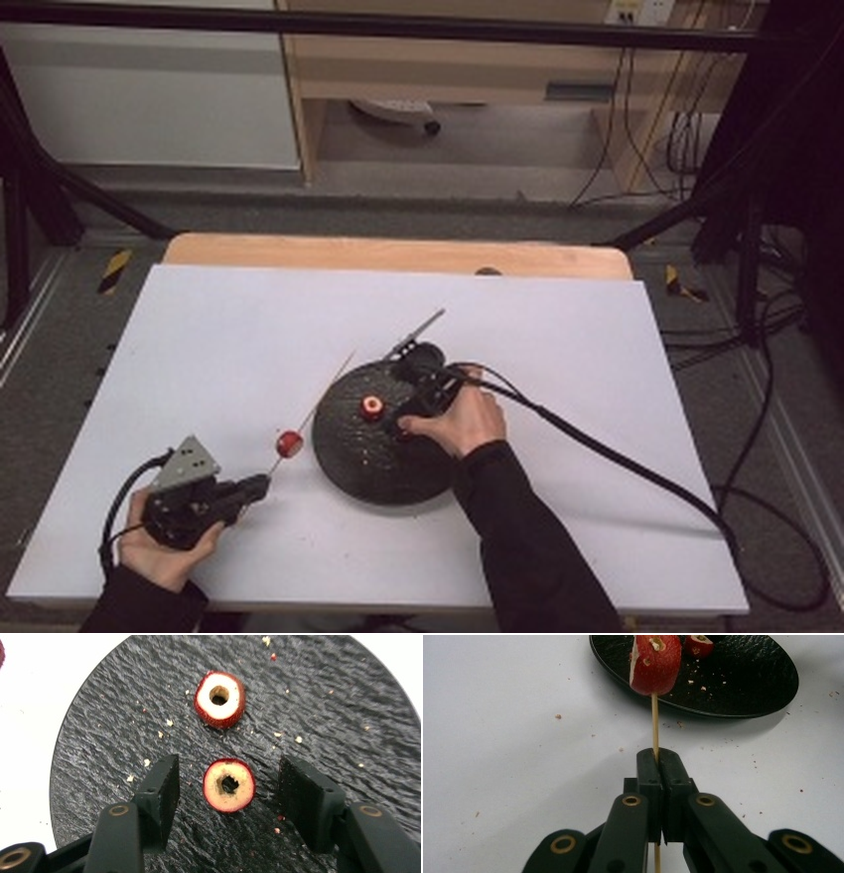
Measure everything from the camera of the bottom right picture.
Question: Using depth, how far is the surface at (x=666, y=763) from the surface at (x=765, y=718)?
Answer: 16.2 centimetres

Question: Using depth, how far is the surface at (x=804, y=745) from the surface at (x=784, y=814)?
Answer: 7.9 centimetres

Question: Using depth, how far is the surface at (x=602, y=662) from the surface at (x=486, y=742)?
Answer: 10.5 centimetres

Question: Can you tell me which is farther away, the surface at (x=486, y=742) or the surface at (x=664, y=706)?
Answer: It would be the surface at (x=664, y=706).

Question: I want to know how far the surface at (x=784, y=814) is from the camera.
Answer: About 14.2 centimetres.

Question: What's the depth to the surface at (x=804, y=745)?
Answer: 18.3 centimetres, roughly.

